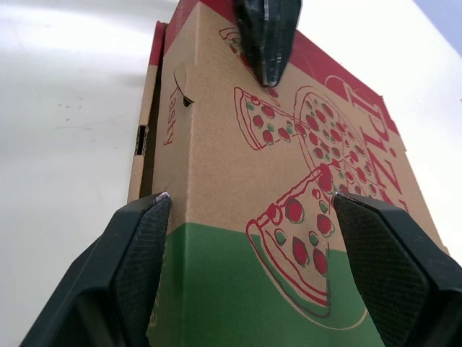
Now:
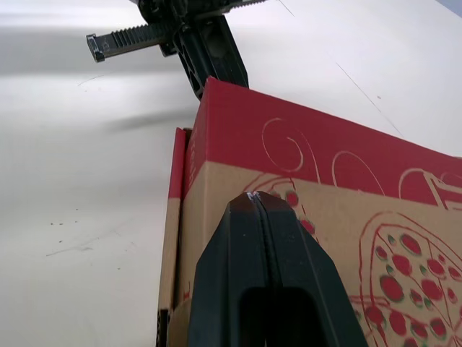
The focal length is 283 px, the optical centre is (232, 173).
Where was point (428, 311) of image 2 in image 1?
[332, 143]
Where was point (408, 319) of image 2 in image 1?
[320, 140]
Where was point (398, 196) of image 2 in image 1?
[324, 85]
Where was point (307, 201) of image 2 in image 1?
hidden
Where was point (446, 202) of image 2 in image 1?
[354, 103]
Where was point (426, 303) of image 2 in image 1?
[331, 139]
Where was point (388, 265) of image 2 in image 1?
[311, 112]
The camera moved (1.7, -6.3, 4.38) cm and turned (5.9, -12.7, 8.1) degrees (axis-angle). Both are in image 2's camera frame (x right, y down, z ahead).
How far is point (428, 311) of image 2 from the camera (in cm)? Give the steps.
In image 1: (332, 143)
Lens distortion: small
Without the rotation = (332, 143) rotated by (-5.9, 12.7, -8.1) degrees = (405, 151)
Parallax in y = 151 - 311 = -160 px
Pixels from centre = 151 - 173 = -22 px
Depth = (focal length · move down - pixels from centre · move ahead) / parallax = (283 · (-6.3) - (-22) · 4.38) / (-160) = (-1782.9 - (-96.36)) / (-160) = -1686.54 / (-160) = 10.5 cm
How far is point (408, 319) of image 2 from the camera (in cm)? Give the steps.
In image 1: (320, 140)
Lens distortion: small
Without the rotation = (320, 140) rotated by (-5.9, 12.7, -8.1) degrees = (390, 150)
Parallax in y = 150 - 319 = -169 px
Pixels from centre = 150 - 173 = -23 px
Depth = (focal length · move down - pixels from centre · move ahead) / parallax = (283 · (-6.3) - (-23) · 4.38) / (-169) = (-1782.9 - (-100.74)) / (-169) = -1682.16 / (-169) = 10.0 cm
